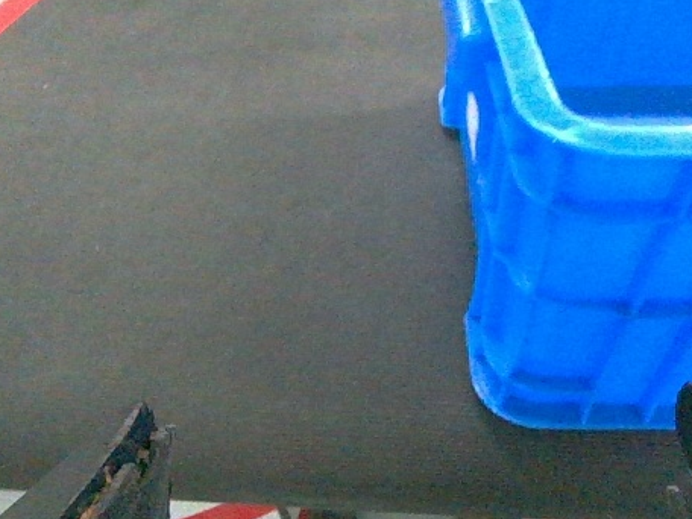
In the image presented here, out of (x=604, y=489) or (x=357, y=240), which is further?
(x=357, y=240)

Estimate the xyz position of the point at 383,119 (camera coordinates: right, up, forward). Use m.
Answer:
(0.030, 0.113, 0.497)

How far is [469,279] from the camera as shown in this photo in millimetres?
360

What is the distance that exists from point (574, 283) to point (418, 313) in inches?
5.44

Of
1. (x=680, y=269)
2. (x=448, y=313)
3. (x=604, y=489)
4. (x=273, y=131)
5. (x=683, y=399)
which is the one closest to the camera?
(x=683, y=399)

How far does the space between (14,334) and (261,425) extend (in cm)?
16.1

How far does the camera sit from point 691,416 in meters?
0.093

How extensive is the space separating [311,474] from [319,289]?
0.113 m

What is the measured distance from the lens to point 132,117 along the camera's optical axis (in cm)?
52.4

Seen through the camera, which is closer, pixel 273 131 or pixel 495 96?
pixel 495 96

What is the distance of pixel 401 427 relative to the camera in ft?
0.977

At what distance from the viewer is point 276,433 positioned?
0.300 meters

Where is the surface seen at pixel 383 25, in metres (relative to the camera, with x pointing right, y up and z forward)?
(0.039, 0.242, 0.638)

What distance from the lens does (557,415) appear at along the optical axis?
27.4cm

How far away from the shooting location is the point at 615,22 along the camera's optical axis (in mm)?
456

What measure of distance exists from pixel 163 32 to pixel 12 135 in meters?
0.211

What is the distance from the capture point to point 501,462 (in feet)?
0.926
